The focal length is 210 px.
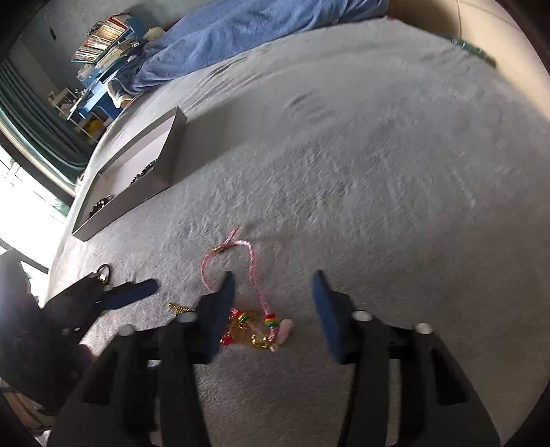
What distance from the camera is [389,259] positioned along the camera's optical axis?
0.122 meters

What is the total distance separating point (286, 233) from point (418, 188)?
11.2 cm

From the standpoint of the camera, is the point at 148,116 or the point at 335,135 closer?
the point at 335,135

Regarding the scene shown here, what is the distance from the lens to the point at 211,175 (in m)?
0.232

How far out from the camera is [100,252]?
0.875 ft

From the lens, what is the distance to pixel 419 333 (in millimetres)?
61

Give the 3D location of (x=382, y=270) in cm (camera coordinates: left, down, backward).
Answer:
(-7.0, 2.9, -12.0)

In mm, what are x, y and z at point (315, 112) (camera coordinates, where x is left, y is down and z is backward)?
(-52, -135, -223)

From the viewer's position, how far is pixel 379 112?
0.187 m

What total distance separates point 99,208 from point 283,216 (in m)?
0.418

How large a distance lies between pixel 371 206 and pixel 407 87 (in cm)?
20.2

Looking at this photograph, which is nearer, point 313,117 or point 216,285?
point 216,285

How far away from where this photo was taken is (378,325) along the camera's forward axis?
0.226 feet

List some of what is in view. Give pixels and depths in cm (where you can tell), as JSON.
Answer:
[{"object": "pink cord bracelet", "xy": [252, 274]}, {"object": "part-filled tray", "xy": [172, 151], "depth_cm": 27.4}]

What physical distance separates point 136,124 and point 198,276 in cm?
69.1

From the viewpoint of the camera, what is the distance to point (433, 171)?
0.135 meters

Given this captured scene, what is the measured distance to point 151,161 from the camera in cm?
32.5

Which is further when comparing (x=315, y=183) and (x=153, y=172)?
(x=153, y=172)
